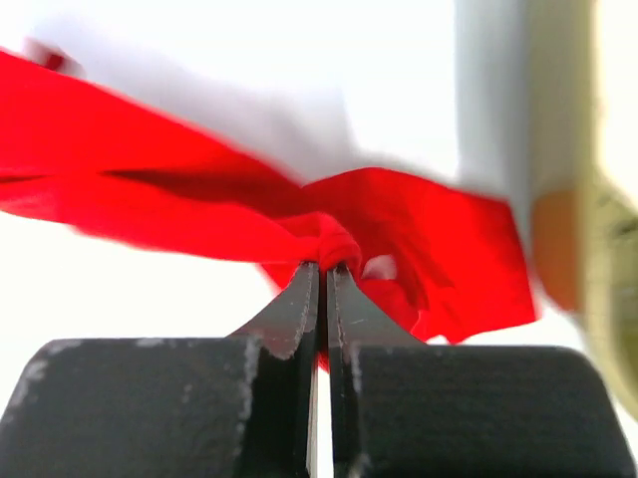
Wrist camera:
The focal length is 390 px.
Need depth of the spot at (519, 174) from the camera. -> 33.0 cm
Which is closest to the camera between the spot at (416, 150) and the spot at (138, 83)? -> the spot at (416, 150)
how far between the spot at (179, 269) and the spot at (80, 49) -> 26.9 cm
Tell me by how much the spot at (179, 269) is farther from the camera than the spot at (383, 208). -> 6.1 cm
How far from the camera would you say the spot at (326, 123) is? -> 37.2 cm
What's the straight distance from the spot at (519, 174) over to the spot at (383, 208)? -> 12.0 cm
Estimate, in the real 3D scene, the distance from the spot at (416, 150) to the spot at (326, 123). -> 8.9 cm
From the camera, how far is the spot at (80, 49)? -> 42.1 cm
